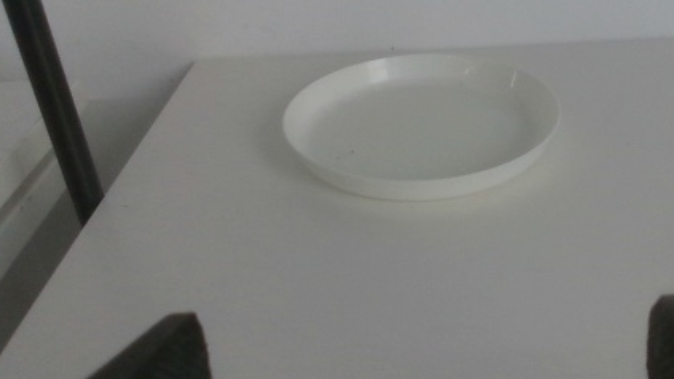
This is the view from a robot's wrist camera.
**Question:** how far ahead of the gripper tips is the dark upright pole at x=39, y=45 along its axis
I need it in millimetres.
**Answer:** Around 303 millimetres.

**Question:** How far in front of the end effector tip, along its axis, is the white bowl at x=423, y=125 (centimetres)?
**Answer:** Around 39.0 centimetres.

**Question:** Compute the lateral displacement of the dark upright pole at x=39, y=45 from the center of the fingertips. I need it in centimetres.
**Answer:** Left 20.9 centimetres.

